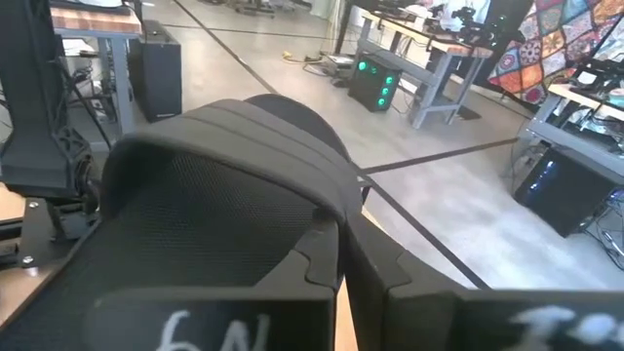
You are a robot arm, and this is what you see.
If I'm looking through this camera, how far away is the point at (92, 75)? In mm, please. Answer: Approx. 2269 mm
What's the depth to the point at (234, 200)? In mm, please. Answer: Approx. 136 mm
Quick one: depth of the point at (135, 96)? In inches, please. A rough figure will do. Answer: Approx. 89 in
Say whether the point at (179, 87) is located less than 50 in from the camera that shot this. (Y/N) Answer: N
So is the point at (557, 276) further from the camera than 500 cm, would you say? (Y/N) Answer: N
